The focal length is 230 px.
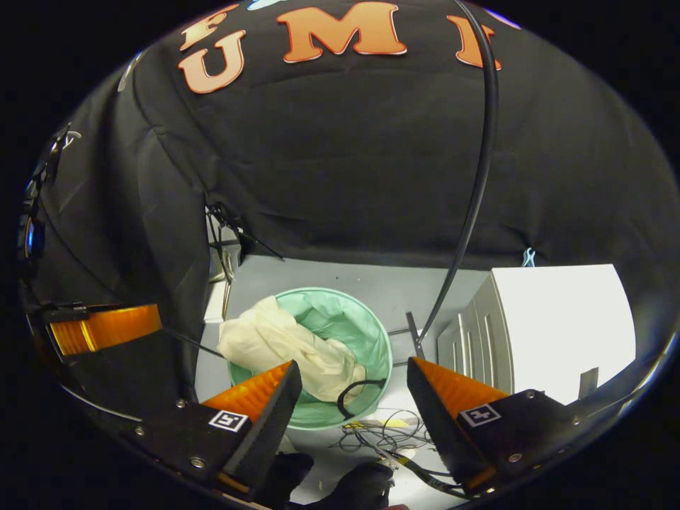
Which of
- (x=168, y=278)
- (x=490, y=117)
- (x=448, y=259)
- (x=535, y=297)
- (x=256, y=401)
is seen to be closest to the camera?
(x=256, y=401)

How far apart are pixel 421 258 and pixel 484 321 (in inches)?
26.51

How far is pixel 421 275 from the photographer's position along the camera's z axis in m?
1.133

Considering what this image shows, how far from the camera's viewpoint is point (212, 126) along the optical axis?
2.015 feet

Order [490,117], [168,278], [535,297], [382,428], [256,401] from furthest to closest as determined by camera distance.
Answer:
[168,278] > [382,428] > [535,297] > [490,117] > [256,401]

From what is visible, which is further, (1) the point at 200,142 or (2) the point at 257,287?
(2) the point at 257,287

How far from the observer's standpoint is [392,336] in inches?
36.70

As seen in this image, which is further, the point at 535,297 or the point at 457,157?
the point at 457,157

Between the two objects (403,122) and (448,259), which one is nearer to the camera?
(403,122)

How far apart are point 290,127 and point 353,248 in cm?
70.4

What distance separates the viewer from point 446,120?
21.88 inches

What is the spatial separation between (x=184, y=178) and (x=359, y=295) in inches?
41.39

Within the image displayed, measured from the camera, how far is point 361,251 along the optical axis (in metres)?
1.137

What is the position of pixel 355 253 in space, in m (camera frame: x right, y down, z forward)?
(0.081, -0.010, 1.143)

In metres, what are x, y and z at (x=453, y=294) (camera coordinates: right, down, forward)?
(0.587, 0.229, 1.046)

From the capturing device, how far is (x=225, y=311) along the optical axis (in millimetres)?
1043

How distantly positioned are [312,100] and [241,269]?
1.057 m

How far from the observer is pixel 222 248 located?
48.39 inches

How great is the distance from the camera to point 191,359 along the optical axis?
81.2 centimetres

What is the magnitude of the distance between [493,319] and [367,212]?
67.7cm

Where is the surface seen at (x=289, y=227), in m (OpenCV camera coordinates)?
(-0.243, -0.152, 1.056)

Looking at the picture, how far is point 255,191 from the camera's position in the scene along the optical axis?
88.6 centimetres

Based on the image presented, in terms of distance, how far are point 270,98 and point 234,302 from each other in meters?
1.070
